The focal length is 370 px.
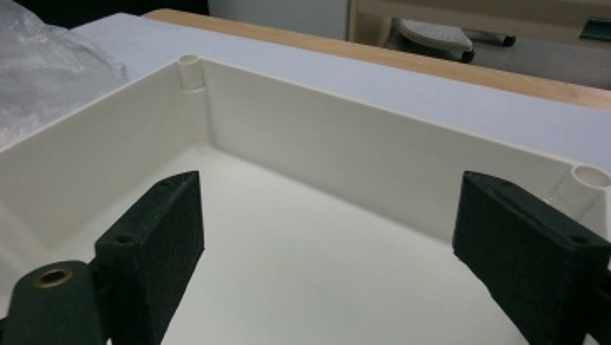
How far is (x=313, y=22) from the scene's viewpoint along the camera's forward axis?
1556 mm

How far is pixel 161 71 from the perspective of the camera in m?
0.274

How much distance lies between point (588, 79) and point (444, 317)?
77.39 inches

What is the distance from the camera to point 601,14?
1.135 metres

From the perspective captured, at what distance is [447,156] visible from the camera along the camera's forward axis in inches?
8.64

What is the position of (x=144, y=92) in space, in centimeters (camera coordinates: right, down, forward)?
(-12.0, -5.9, 26.7)

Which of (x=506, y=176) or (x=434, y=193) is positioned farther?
(x=434, y=193)

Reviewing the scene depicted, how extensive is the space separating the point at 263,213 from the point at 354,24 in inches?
55.79

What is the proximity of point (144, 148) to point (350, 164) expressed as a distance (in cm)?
16.0

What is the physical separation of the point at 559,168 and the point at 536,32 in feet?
4.359

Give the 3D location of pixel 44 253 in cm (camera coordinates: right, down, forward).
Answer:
(-17.2, 5.3, 23.4)

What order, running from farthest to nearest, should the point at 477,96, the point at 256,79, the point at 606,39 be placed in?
the point at 606,39
the point at 477,96
the point at 256,79

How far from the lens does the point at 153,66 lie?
1.507 ft

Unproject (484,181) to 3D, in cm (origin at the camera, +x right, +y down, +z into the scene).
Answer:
(4.5, 0.2, 9.2)

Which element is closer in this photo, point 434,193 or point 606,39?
point 434,193

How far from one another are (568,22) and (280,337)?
143.5 cm

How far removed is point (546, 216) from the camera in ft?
0.249

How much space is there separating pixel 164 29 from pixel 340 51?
276mm

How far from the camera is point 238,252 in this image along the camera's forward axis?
0.242 m

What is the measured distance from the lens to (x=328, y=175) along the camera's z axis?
274 mm

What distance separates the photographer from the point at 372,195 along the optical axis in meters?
0.262

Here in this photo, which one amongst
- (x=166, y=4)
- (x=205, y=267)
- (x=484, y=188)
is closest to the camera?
(x=484, y=188)

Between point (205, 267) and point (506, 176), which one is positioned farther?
point (205, 267)
